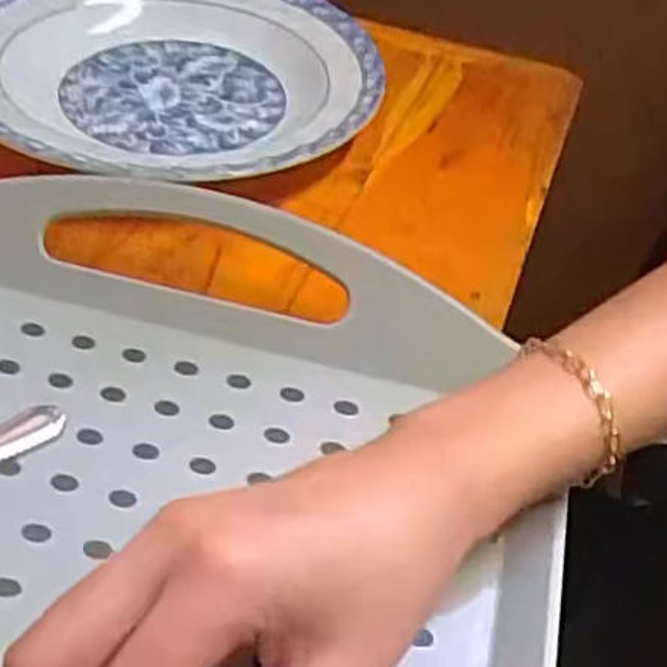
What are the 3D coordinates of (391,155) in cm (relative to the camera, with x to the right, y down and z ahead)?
(3.1, -9.4, 49.6)

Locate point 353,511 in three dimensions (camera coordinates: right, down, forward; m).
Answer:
(0.005, 0.046, 0.238)

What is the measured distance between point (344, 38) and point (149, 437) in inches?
11.26

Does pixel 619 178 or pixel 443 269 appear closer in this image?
pixel 443 269

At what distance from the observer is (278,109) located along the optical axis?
504 mm

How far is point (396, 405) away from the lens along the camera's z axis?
0.35 meters

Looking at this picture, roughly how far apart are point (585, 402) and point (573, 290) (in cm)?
78.0

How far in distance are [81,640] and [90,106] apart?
338mm

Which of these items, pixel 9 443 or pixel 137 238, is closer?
pixel 9 443

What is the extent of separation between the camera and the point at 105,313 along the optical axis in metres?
0.36

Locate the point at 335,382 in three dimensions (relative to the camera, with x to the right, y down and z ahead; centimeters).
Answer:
(0.1, 1.9, 35.2)

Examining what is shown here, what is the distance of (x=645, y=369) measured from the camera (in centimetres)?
30.1

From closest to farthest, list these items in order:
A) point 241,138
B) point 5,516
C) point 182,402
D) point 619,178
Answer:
point 5,516 < point 182,402 < point 241,138 < point 619,178

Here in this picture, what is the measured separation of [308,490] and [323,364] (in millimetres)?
121

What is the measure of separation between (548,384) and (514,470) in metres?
0.04

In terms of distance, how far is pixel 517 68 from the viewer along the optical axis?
1.884 ft

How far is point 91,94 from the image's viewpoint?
49.2 centimetres

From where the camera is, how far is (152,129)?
0.47 m

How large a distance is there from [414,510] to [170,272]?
209 mm

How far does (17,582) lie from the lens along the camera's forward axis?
0.28 metres

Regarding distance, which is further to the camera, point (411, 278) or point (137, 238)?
point (137, 238)

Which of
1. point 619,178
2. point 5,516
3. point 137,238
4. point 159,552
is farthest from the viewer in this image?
point 619,178

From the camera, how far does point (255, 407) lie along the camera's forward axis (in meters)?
0.34
